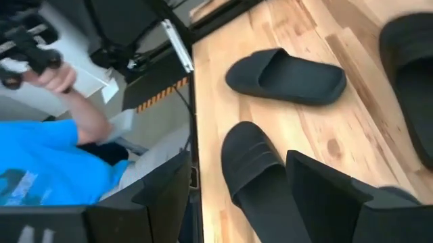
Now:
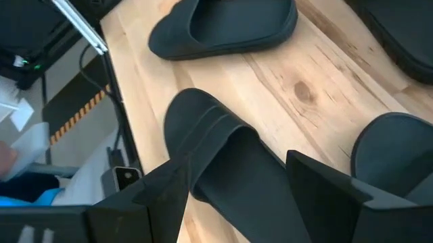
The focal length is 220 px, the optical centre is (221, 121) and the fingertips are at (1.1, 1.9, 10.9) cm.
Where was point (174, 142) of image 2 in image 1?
[227, 160]
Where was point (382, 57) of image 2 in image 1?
[406, 139]
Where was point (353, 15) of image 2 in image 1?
[392, 96]
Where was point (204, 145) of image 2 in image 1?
[248, 169]
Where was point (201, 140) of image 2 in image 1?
[247, 165]
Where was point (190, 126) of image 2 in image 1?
[241, 152]
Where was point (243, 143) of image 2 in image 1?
[277, 174]
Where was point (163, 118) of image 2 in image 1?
[223, 139]
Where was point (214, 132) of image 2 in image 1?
[257, 162]
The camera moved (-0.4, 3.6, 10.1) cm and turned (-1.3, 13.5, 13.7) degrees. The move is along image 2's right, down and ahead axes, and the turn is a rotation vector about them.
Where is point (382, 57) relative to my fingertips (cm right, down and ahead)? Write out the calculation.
Match in image 1: (406, 139)
Lens distortion: small
Without the rotation = (406, 139) rotated by (1.3, -13.5, -13.7) degrees = (330, 99)
Disparity in x = 330 − 382 = -52 px
Pixels from centre = 330 − 221 = 109 px
Depth = (focal length × move right − pixels from centre × move ahead) / disparity = (220 × (-0.4) − 109 × 10.1) / (-52) = (-88 − 1100.9) / (-52) = -1188.9 / (-52) = 22.9 cm
Right of the camera ≈ 17.1 cm
Down from the camera ≈ -6.8 cm
From the fingertips = (right, down, depth) − fingertips = (17.1, -6.8, 22.9) − (1.1, 1.9, 10.9) = (16.0, -8.7, 12.0) cm
Would closing now pinch that exact spot? no
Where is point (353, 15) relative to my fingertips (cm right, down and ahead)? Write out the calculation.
Match in image 1: (392, 96)
Lens distortion: small
Without the rotation = (392, 96) rotated by (1.3, -13.5, -13.7) degrees = (312, 65)
Disparity in y = 65 − 15 = 50 px
Pixels from centre = 65 − 121 = -56 px
Depth = (focal length × move down − pixels from centre × move ahead) / disparity = (220 × 3.6 − (-56) × 10.1) / 50 = (792 − (-565.6)) / 50 = 1357.6 / 50 = 27.2 cm
Right of the camera ≈ 16.6 cm
Down from the camera ≈ -13.4 cm
From the fingertips = (right, down, depth) − fingertips = (16.6, -13.4, 27.2) − (1.1, 1.9, 10.9) = (15.5, -15.3, 16.3) cm
Would closing now pinch that exact spot? no
